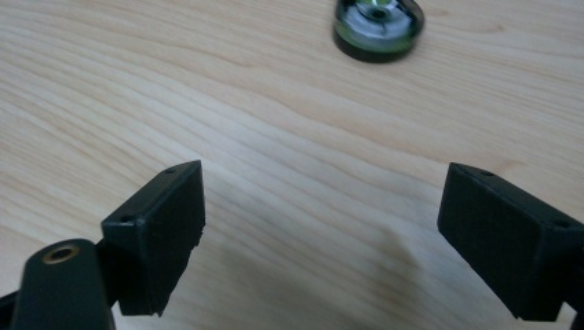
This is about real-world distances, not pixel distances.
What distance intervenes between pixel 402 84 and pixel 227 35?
102 mm

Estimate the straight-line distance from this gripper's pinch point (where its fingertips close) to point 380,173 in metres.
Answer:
0.034

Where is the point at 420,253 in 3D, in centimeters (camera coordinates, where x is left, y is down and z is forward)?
(-4.9, 3.4, 11.2)

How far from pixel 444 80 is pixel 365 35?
4.8 centimetres

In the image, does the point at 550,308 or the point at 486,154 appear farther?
the point at 486,154

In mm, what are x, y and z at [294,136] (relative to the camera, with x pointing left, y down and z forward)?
(-1, -13, 137)

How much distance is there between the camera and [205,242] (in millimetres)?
113

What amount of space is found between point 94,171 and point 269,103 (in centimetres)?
8.3

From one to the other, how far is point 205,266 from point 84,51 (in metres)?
0.141

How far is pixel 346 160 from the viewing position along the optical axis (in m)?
0.132

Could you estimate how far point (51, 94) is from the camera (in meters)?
0.149

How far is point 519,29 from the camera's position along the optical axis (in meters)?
0.178

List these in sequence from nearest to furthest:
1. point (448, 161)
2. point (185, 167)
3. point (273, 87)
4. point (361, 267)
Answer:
point (185, 167) → point (361, 267) → point (448, 161) → point (273, 87)

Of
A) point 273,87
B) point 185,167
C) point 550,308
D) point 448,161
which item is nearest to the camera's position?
point 550,308

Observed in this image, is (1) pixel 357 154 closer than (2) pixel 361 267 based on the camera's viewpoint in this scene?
No

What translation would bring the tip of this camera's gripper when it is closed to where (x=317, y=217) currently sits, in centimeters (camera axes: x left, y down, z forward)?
(-0.1, 1.5, 0.6)

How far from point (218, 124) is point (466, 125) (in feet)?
0.385

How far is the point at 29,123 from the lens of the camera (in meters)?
0.140

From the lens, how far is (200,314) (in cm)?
10.1

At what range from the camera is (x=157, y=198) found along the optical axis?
2.74 inches

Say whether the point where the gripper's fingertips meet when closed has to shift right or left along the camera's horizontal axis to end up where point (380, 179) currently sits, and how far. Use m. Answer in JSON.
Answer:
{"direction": "right", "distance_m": 0.029}

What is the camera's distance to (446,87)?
0.505 feet

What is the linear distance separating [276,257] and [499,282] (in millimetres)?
69

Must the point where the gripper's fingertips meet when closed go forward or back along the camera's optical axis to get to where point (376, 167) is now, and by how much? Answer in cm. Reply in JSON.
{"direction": "forward", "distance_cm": 1.8}

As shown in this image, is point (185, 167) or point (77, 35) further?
point (77, 35)

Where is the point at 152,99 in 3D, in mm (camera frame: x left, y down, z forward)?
(69, -32, 148)

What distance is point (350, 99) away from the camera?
0.149 meters
